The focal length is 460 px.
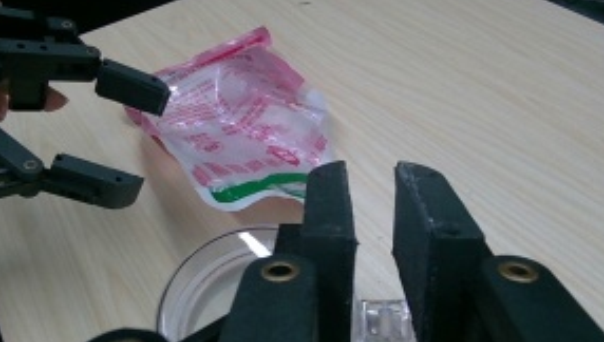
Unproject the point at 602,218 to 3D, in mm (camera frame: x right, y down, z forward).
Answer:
(211, 33, 308)

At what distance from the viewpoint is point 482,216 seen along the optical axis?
316mm

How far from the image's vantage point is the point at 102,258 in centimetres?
31.8

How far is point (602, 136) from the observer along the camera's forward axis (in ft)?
1.184

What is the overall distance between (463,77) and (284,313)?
409 millimetres

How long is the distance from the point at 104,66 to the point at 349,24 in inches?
11.82

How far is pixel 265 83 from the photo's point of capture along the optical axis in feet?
1.204

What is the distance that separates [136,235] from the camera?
0.329 m

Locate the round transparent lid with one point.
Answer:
(212, 288)

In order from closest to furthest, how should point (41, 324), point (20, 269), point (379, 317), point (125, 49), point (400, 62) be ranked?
point (379, 317) → point (41, 324) → point (20, 269) → point (400, 62) → point (125, 49)

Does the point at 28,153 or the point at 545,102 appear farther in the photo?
the point at 545,102

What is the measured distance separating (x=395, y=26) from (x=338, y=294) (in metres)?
0.458

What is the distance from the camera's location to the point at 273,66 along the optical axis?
1.247 feet

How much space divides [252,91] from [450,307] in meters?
0.299

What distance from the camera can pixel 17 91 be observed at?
0.257 m

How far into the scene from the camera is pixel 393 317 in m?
0.169

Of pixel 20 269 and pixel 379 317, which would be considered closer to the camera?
pixel 379 317

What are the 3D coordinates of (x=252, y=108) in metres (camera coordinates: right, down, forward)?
(-0.037, -0.047, 0.349)
